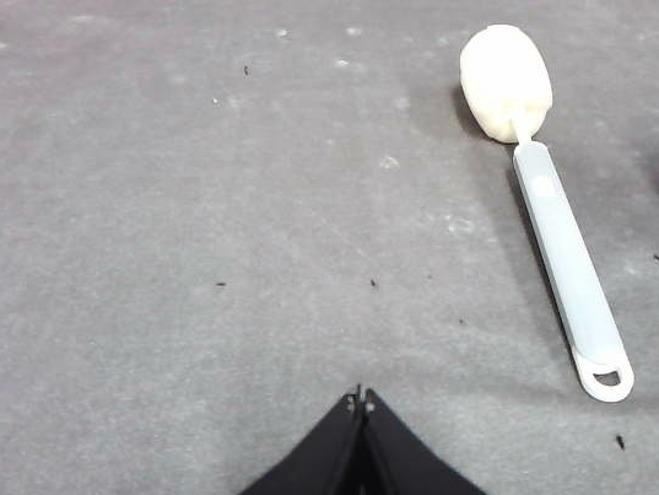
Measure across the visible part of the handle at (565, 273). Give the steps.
True size ≈ 1.9 cm
Edges: (550, 278), (592, 265)
Size in pixels = √((592 - 550)² + (278 - 265)²) = 44 px
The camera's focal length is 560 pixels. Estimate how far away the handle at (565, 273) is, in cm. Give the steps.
Depth = focal length × true size / size in pixels = 560 × 1.9 / 44 = 24.2 cm
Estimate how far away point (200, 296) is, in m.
0.259
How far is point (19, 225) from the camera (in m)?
0.292
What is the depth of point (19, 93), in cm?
39.8
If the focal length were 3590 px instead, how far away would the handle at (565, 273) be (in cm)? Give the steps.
Depth = focal length × true size / size in pixels = 3590 × 1.9 / 44 = 155.0 cm
